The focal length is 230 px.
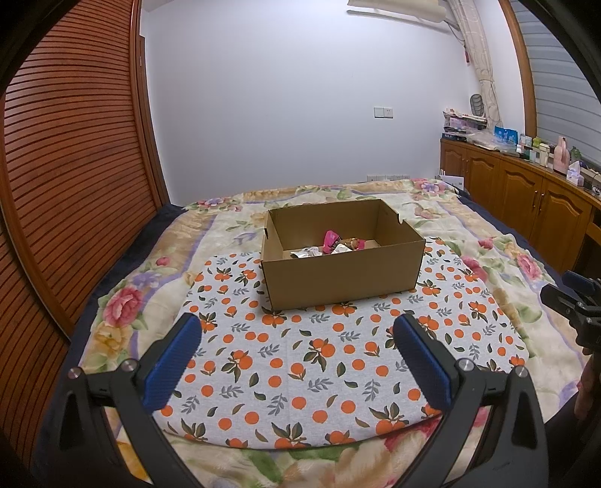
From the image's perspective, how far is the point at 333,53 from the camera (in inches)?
53.16

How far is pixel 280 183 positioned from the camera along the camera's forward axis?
1.924 meters

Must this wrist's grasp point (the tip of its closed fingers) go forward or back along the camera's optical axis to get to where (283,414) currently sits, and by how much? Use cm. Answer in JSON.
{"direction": "forward", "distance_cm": 13.5}

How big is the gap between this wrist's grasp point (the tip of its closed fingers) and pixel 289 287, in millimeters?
290

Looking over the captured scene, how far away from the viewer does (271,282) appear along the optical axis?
1.338ft

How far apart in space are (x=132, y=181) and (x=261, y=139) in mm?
1236

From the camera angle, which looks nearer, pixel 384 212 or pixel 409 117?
pixel 384 212

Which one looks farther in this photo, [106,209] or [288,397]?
[106,209]

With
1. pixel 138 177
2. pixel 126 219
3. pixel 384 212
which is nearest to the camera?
pixel 384 212

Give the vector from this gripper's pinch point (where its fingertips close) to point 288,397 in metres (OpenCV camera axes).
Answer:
(-0.014, 0.183, 0.159)

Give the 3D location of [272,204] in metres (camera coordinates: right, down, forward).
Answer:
(-0.120, -0.210, 1.062)

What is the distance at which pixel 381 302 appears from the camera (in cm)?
44.1

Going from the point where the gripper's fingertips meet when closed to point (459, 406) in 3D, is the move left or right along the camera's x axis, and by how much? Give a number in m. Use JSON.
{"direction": "right", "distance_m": 0.049}

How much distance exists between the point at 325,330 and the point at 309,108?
69.26 inches

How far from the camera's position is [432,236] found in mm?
674

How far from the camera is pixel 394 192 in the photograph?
1067 mm

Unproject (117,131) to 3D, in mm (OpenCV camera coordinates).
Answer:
(-691, -450, 588)

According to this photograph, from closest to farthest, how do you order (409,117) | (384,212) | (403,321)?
(403,321)
(384,212)
(409,117)

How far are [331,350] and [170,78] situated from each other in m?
2.221

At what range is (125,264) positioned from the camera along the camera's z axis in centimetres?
57.1

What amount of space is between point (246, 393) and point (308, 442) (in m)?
0.122

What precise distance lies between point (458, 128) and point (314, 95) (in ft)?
4.161

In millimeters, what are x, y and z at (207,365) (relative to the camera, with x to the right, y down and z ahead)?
(-158, 201, 343)

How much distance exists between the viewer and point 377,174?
6.230 ft

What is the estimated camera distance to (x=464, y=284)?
17.19 inches

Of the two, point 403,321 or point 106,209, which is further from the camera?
point 106,209

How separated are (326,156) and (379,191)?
35.57 inches
